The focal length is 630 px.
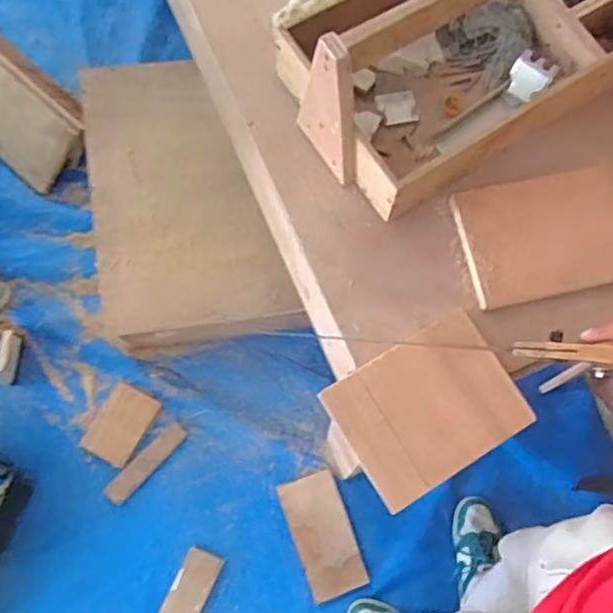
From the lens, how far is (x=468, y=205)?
2.737ft

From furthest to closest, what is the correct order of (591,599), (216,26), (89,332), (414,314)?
(89,332), (216,26), (414,314), (591,599)

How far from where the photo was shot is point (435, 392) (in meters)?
0.764

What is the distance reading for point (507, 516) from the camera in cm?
137.7

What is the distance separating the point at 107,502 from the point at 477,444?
98.6 cm

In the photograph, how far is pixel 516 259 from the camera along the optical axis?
816 millimetres

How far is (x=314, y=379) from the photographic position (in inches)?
58.84

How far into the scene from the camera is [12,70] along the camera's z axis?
169.2cm

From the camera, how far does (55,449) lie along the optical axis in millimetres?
1464

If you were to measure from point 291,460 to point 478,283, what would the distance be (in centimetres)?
78.3

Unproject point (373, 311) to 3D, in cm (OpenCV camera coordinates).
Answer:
(8.6, 0.8, 80.0)

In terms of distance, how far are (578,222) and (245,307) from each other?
740 millimetres

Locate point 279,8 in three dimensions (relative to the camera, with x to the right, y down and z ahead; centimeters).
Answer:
(-3.8, -43.7, 97.8)

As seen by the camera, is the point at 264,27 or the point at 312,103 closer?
the point at 312,103

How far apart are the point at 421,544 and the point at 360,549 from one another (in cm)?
13.6

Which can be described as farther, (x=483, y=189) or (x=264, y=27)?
(x=264, y=27)

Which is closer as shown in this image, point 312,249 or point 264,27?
point 312,249

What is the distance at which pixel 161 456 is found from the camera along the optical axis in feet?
4.792

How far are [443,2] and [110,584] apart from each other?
4.175ft

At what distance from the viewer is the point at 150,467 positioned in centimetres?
145.4

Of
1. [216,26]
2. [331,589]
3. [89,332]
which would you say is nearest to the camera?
[216,26]

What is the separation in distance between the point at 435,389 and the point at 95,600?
996 mm

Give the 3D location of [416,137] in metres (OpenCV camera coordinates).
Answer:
(0.151, -0.229, 0.872)
